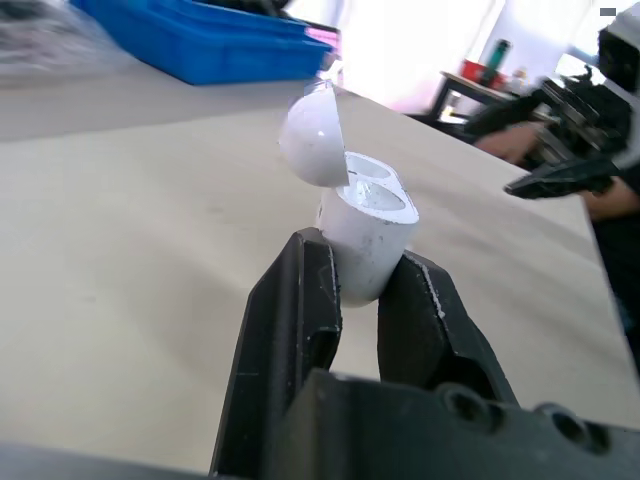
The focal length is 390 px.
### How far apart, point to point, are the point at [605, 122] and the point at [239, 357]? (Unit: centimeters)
Around 28.0 centimeters.

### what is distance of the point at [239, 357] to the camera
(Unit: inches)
Estimated at 2.5 inches.

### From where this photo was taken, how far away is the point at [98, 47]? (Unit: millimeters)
Roughly 372 millimeters.

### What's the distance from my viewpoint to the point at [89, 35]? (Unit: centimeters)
It's roughly 36.7 centimeters from the lens.

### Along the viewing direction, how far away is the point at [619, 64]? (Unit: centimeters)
I'd estimate 24.3 centimeters.

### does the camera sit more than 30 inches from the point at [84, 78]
No

